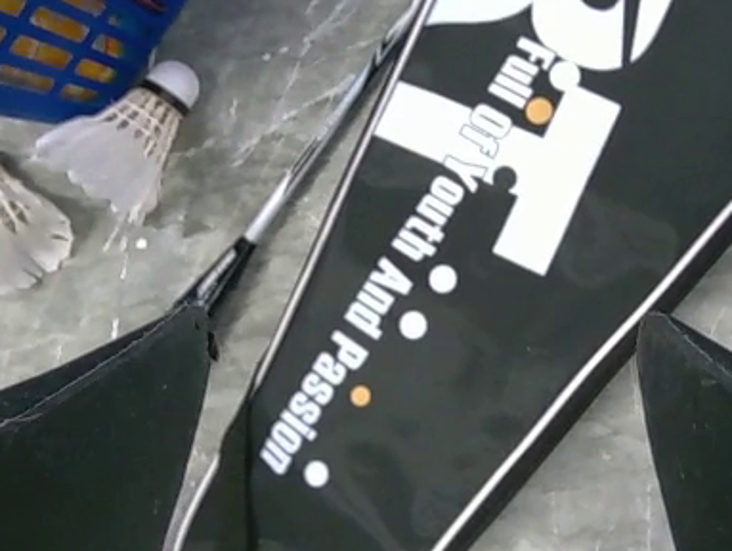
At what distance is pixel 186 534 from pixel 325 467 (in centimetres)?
8.0

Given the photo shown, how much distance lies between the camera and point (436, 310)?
33.2 cm

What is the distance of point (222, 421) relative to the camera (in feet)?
1.310

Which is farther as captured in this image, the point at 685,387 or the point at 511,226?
the point at 511,226

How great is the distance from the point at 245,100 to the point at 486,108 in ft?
0.461

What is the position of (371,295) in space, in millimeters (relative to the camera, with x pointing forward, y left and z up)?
(342, -3, -9)

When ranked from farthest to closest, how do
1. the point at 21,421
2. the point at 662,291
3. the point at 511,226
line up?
the point at 511,226
the point at 662,291
the point at 21,421

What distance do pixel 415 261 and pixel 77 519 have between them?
24.3 cm

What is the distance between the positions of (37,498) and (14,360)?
38.0 cm

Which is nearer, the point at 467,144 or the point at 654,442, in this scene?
the point at 654,442

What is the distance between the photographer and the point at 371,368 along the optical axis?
337 millimetres

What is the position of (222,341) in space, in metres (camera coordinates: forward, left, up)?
(0.402, 0.073, -0.034)

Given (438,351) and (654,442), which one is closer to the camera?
(654,442)

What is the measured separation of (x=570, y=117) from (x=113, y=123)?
22.3 centimetres

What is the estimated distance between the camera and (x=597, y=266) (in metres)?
0.315

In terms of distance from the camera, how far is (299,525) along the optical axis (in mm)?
340

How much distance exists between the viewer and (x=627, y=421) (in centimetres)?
33.6

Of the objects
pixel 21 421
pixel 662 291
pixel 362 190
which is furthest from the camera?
pixel 362 190

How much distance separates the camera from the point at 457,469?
12.64 inches

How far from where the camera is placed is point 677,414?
0.120m

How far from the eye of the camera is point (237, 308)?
0.400m

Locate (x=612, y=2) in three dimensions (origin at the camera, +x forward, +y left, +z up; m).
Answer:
(0.320, -0.110, 0.122)

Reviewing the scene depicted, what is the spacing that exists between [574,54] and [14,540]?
0.296m
